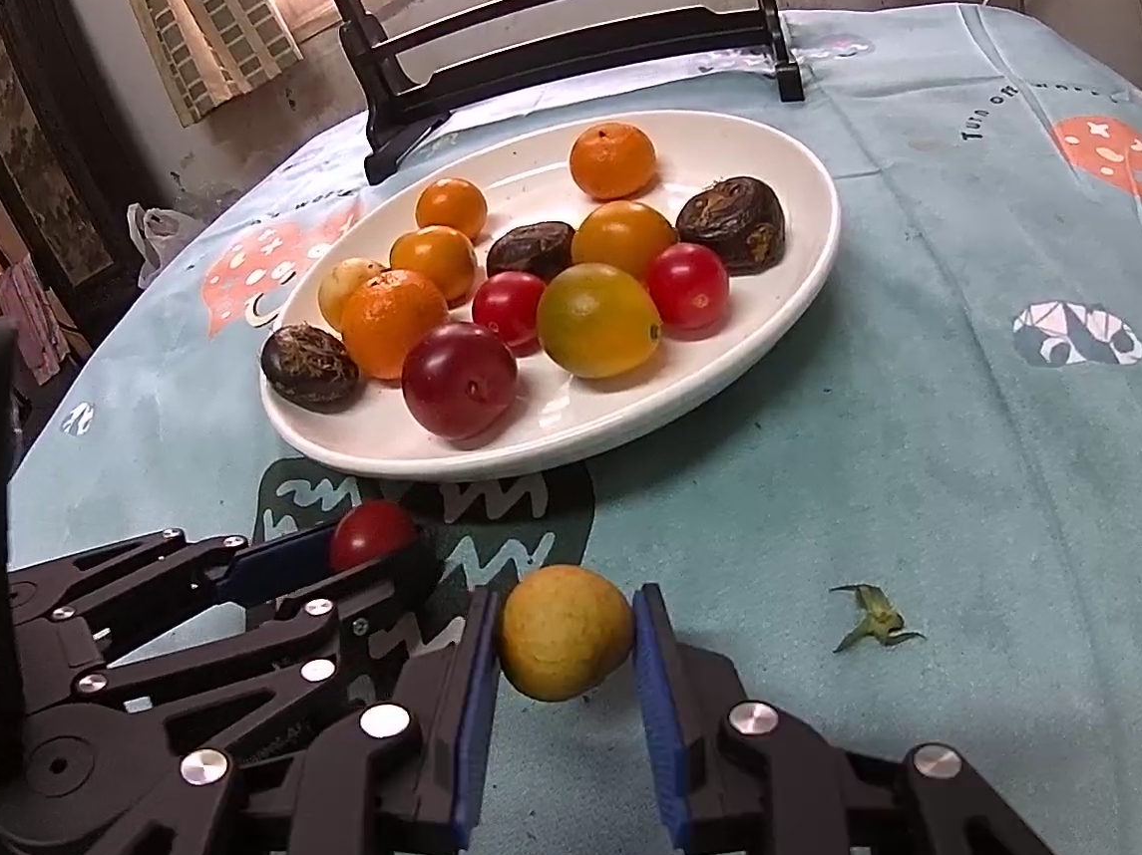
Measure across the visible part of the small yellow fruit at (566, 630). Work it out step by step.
Physical span ~ 2.7 cm
Opposite edges: (566, 564), (566, 701)
Span in pixels = 701 - 564 = 137 px
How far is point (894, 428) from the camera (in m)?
0.168
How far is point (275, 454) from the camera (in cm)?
25.1
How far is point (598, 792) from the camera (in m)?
0.132
